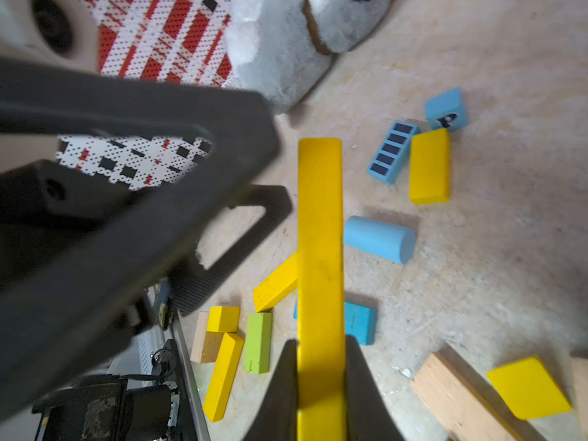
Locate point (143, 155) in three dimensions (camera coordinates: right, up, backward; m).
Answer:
(-0.289, 0.119, -0.516)

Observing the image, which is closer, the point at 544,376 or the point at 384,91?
the point at 544,376

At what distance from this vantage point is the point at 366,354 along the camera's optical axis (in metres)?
0.216

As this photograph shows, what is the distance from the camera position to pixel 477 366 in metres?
0.159

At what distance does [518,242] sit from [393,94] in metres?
0.192

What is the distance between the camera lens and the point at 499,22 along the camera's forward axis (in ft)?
0.687

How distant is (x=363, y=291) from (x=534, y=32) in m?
0.254

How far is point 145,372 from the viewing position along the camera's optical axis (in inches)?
19.45

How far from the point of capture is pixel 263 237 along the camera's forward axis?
0.139 m

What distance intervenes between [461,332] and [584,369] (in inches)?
2.44

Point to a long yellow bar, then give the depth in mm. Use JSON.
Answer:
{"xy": [321, 237], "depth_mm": 80}

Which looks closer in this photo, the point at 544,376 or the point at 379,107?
the point at 544,376

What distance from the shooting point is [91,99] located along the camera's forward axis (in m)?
0.052

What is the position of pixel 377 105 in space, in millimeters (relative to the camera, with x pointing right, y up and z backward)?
(100, 128, -285)

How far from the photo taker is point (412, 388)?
172 millimetres

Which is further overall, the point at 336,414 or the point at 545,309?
the point at 545,309

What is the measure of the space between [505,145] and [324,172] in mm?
190

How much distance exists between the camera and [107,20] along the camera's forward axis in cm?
41.9
